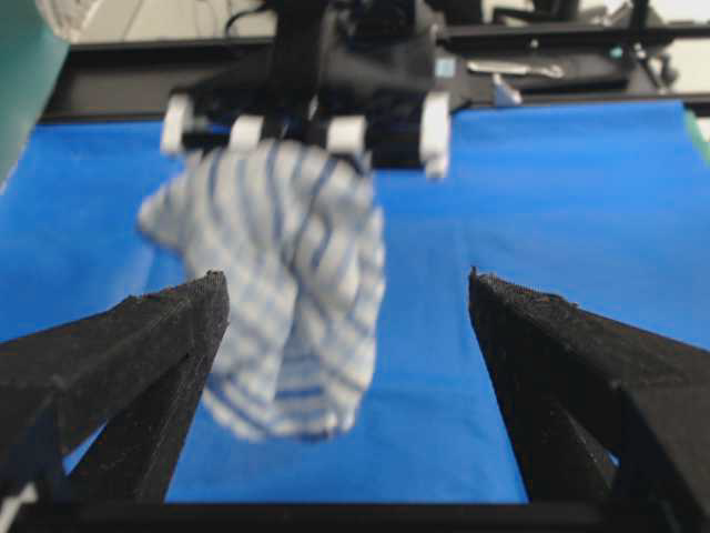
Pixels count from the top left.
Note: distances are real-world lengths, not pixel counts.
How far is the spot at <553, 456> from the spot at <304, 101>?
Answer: Roughly 25.4 cm in a straight line.
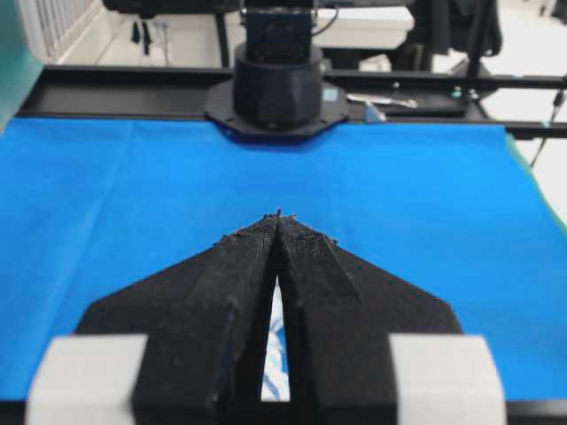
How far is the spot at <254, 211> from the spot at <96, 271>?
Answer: Roughly 54.0 cm in a straight line.
